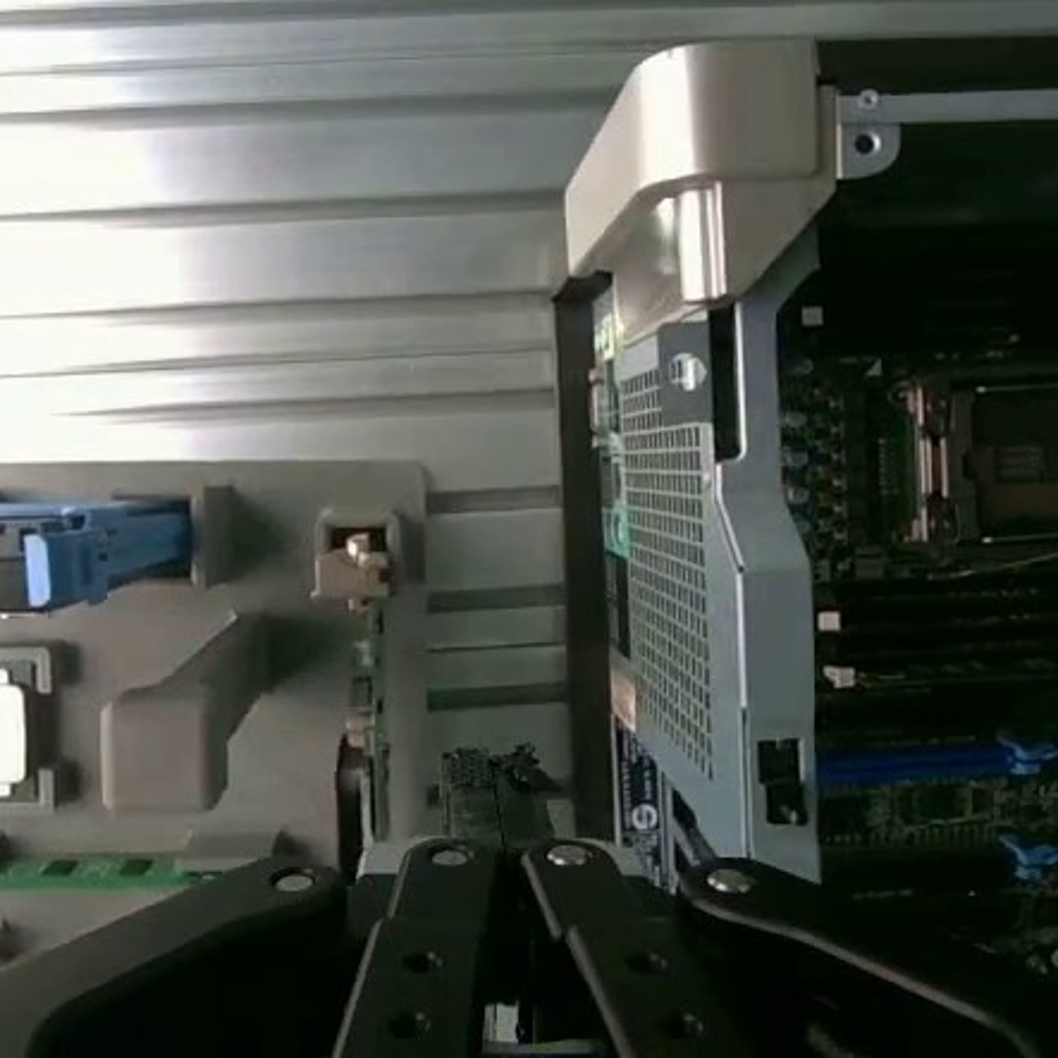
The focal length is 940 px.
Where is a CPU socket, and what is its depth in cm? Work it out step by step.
Pixel: (1016, 443)
Endpoints: (1011, 364), (1024, 545)
Size in pixels = sqrt((1024 - 1011)^2 + (545 - 364)^2) = 181 px
Real size: about 7.1 cm
Depth = focal length * real size / size in pixels = 940 * 7.1 / 181 = 36.9 cm
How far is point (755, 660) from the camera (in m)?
0.21
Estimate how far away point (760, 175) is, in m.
0.21
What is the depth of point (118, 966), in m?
0.08
